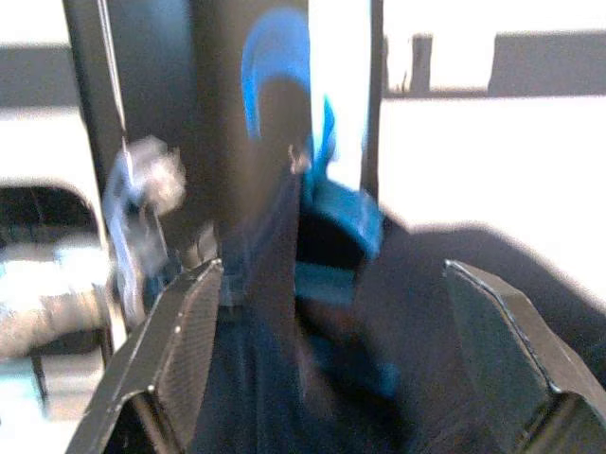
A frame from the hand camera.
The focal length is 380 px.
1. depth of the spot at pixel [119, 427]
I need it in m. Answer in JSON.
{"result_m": 0.062}
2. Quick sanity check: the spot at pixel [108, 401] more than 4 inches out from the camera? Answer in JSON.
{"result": false}
